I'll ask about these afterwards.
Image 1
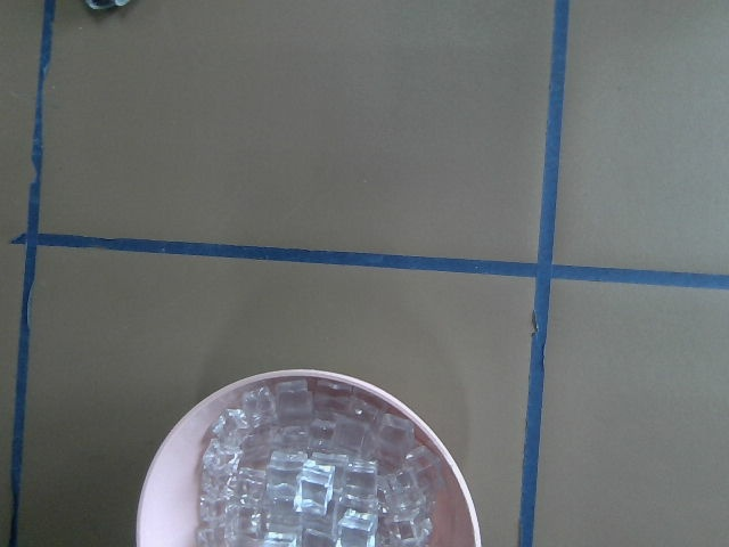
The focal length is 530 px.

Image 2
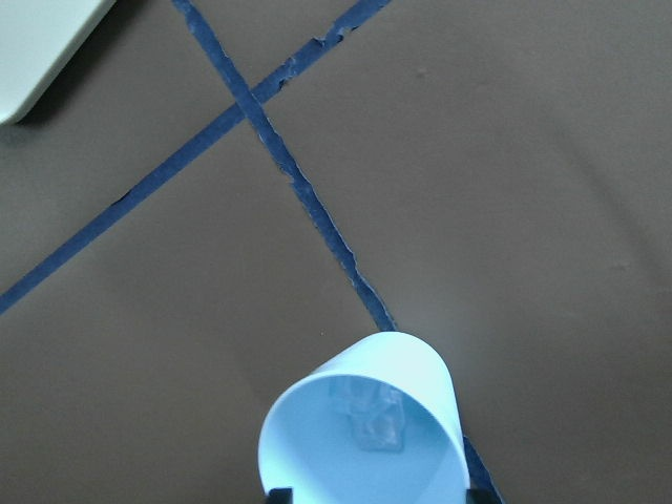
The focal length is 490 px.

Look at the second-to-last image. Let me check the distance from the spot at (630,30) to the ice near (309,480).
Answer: Estimated: 38.3 centimetres.
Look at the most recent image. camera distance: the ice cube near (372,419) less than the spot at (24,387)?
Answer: Yes
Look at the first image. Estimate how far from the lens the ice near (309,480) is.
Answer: Somewhere near 34.5 centimetres.
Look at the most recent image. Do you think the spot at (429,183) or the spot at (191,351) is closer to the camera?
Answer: Pretty sure it's the spot at (429,183).
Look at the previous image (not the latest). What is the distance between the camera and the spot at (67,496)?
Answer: I'd estimate 42.4 centimetres.
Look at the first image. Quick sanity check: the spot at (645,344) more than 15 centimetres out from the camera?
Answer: Yes
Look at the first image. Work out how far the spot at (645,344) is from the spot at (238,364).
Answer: I get 29.8 centimetres.
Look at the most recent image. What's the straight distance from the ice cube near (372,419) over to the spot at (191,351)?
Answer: About 11.2 centimetres apart.
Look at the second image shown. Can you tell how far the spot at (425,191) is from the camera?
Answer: Looks like 23.4 centimetres.
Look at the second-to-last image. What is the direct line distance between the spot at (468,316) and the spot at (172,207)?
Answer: Roughly 24.4 centimetres in a straight line.
